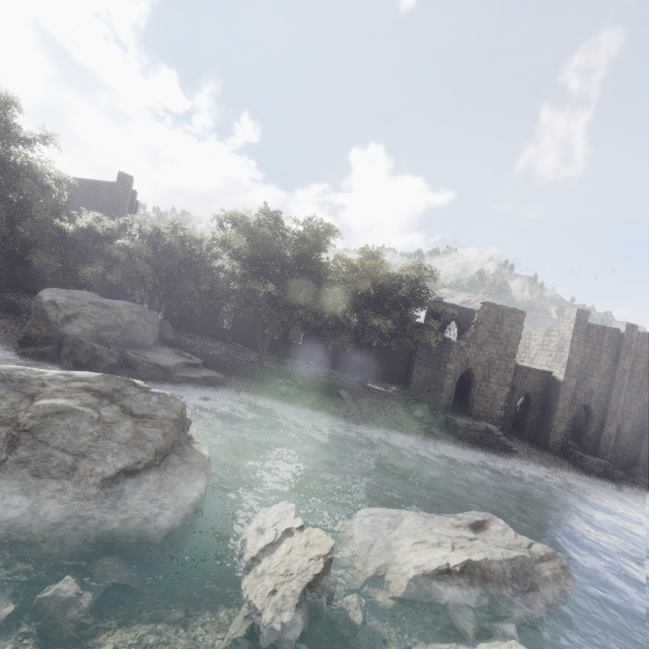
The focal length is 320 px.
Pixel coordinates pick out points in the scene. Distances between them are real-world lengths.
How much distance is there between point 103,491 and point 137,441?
1.35 meters

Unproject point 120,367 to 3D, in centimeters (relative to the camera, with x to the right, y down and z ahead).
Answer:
(-1013, 214, 1609)

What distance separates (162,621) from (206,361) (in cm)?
1632

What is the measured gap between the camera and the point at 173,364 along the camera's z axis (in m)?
17.8

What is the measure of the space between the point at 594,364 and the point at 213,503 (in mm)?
33426

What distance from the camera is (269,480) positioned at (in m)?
13.2

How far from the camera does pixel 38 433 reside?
7.90 metres

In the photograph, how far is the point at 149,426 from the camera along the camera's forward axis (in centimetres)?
922

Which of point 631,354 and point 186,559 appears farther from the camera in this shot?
point 631,354

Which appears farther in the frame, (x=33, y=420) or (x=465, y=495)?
(x=465, y=495)

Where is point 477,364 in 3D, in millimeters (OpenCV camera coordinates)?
(12750, 3346, 27109)

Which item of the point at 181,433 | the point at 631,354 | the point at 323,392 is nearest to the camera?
the point at 181,433

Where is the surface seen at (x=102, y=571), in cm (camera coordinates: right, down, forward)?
(-461, 514, 675)

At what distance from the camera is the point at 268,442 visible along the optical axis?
1605 cm

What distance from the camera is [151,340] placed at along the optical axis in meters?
19.8

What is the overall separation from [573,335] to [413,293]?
15408mm

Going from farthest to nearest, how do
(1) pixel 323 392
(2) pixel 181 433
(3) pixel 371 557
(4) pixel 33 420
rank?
(1) pixel 323 392 > (2) pixel 181 433 > (3) pixel 371 557 > (4) pixel 33 420

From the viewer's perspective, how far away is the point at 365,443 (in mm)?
18797

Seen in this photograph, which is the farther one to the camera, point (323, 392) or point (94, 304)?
point (323, 392)

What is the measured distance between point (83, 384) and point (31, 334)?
29.9ft

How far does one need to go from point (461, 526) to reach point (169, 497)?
29.1 feet

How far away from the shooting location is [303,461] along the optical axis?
600 inches

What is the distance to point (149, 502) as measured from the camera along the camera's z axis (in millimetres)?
7965
